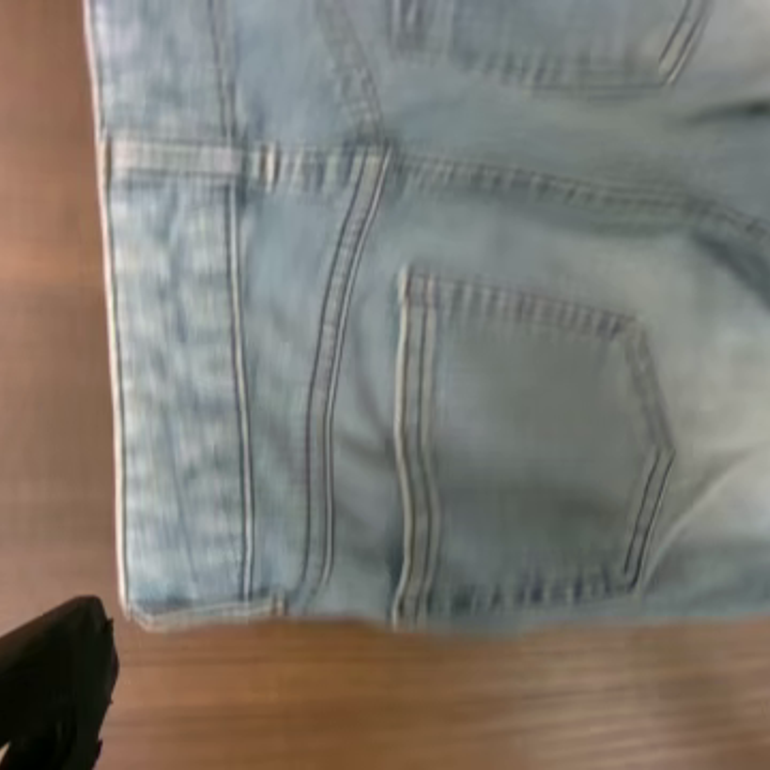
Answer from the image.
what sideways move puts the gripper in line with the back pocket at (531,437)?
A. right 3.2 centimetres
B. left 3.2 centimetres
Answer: A
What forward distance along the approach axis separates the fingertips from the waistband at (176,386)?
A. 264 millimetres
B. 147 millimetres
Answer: B
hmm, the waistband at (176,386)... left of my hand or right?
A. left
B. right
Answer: A
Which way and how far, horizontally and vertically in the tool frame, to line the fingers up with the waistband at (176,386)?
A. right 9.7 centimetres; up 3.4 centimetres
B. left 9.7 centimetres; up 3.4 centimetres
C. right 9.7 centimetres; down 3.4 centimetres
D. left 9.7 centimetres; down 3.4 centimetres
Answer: D
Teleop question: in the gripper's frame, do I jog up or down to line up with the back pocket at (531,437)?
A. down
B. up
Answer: A
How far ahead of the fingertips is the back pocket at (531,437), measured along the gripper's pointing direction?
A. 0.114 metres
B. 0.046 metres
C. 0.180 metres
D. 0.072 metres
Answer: C
